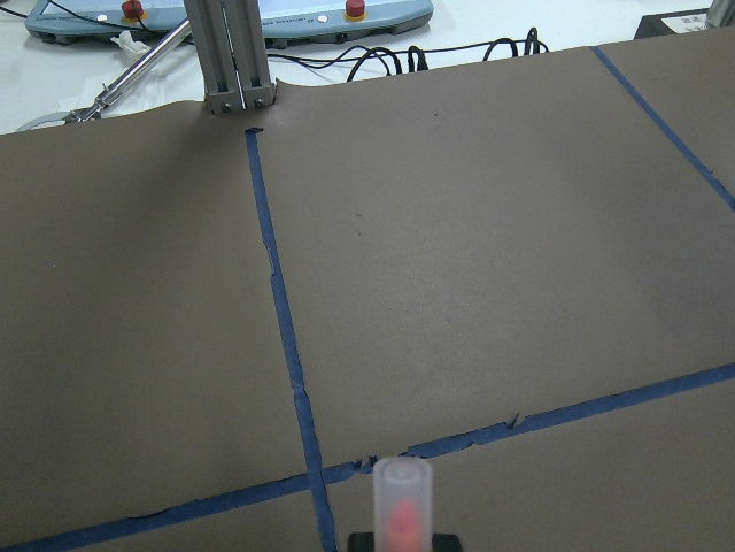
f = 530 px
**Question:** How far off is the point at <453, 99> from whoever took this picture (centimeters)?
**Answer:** 55.7

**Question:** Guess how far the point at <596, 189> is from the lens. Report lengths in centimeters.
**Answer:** 47.6

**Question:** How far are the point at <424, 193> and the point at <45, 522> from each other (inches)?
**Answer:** 14.3

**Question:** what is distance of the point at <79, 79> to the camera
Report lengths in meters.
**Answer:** 0.751

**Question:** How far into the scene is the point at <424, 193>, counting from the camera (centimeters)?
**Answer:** 47.4

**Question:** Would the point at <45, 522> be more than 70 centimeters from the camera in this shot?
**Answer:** no

